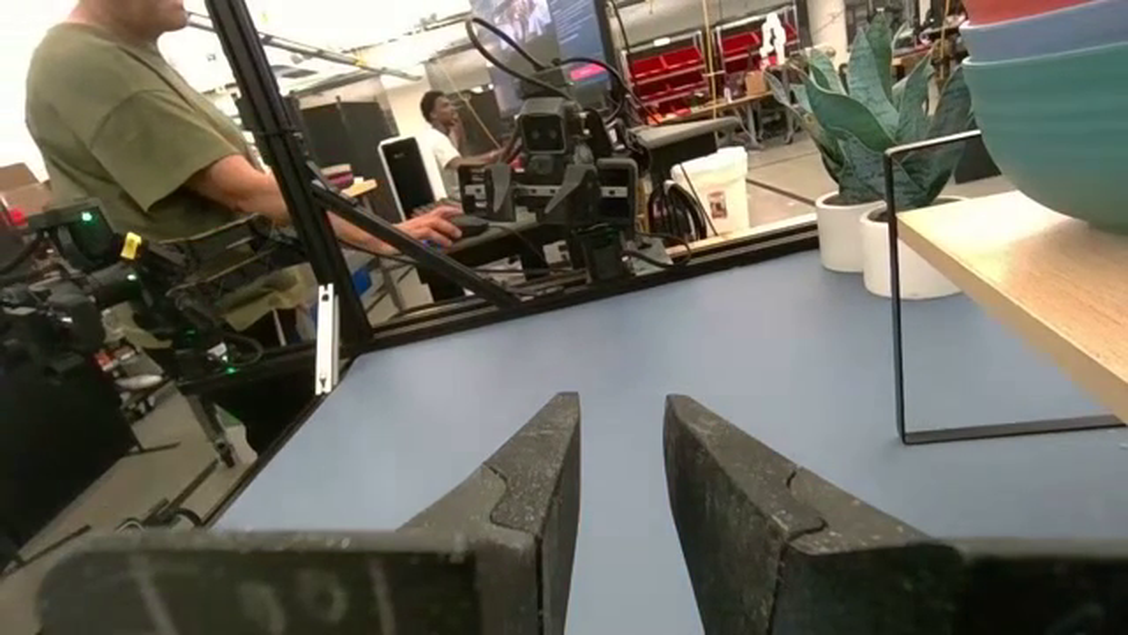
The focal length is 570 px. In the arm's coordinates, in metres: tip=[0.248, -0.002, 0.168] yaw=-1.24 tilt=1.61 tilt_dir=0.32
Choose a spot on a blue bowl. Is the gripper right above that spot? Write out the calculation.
Blue bowl: pixel (1031, 37)
Where the gripper would land: below the image
Offset right in the image ≈ 0.157 m
Offset up in the image ≈ 0.107 m
Image right, in the arm's axes = (cos(yaw), sin(yaw)) = (cos(-1.24), sin(-1.24)) = (0.325, -0.946)
Image up, in the arm's axes = (-sin(yaw), cos(yaw)) = (0.946, 0.325)
Move = offset right · image right + offset up · image up = 0.157 · (0.325, -0.946) + 0.107 · (0.946, 0.325) = (0.152, -0.114) m
Goal = tip + move = (0.248, -0.002) + (0.152, -0.114) = (0.400, -0.116) m
Length of the move = √(0.152² + (-0.114)²) = 0.190 m
Lined up (within 0.02 m)? 0.190 ≥ 0.02, so no
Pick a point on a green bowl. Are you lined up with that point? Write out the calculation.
Green bowl: pixel (1051, 97)
Where the gripper would land: below the image
Offset right in the image ≈ 0.160 m
Offset up in the image ≈ 0.103 m
Image right, in the arm's axes = (cos(yaw), sin(yaw)) = (cos(-1.24), sin(-1.24)) = (0.325, -0.946)
Image up, in the arm's axes = (-sin(yaw), cos(yaw)) = (0.946, 0.325)
Move = offset right · image right + offset up · image up = 0.160 · (0.325, -0.946) + 0.103 · (0.946, 0.325) = (0.149, -0.118) m
Goal = tip + move = (0.248, -0.002) + (0.149, -0.118) = (0.397, -0.120) m
Length of the move = √(0.149² + (-0.118)²) = 0.190 m
Lined up (within 0.02 m)? 0.190 ≥ 0.02, so no
